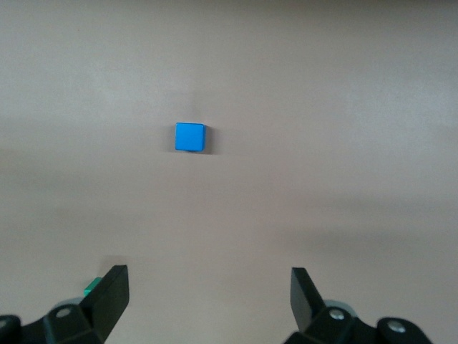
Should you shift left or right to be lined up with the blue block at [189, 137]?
Left

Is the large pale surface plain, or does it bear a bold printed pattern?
Plain, without bold pattern

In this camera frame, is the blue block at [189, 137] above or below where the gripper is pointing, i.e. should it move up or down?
Up

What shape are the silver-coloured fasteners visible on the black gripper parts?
The fasteners appear round.

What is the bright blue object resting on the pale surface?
A small block

